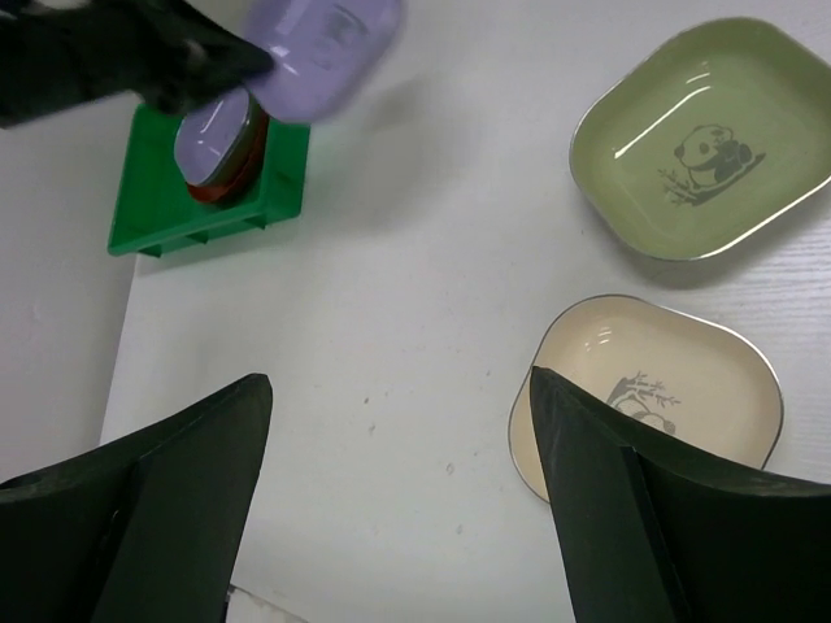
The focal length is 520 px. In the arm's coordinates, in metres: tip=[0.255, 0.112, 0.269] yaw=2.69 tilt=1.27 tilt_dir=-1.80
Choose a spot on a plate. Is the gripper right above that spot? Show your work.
Plate: at (670, 369)
Where the gripper would land: (630, 438)
Offset right in the image ~ 0.032 m
Offset up in the image ~ 0.041 m
Image right, in the arm's axes = (cos(yaw), sin(yaw)) = (cos(2.69), sin(2.69)) = (-0.900, 0.436)
Image up, in the arm's axes = (-sin(yaw), cos(yaw)) = (-0.436, -0.900)
Move = offset right * image right + offset up * image up = 0.032 * (-0.900, 0.436) + 0.041 * (-0.436, -0.900) = (-0.047, -0.023) m
Target = tip + move = (0.255, 0.112) + (-0.047, -0.023) = (0.208, 0.089) m
Length of the move = sqrt((-0.047)**2 + (-0.023)**2) = 0.052 m
Lined up (within 0.02 m)? 0.052 >= 0.02, so no
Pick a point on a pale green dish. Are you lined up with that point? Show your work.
Pale green dish: at (708, 143)
Where the gripper would land: (630, 438)
Offset right in the image ~ 0.081 m
Offset up in the image ~ 0.188 m
Image right, in the arm's axes = (cos(yaw), sin(yaw)) = (cos(2.69), sin(2.69)) = (-0.900, 0.436)
Image up, in the arm's axes = (-sin(yaw), cos(yaw)) = (-0.436, -0.900)
Move = offset right * image right + offset up * image up = 0.081 * (-0.900, 0.436) + 0.188 * (-0.436, -0.900) = (-0.155, -0.134) m
Target = tip + move = (0.255, 0.112) + (-0.155, -0.134) = (0.100, -0.022) m
Length of the move = sqrt((-0.155)**2 + (-0.134)**2) = 0.205 m
Lined up (within 0.02 m)? 0.205 >= 0.02, so no
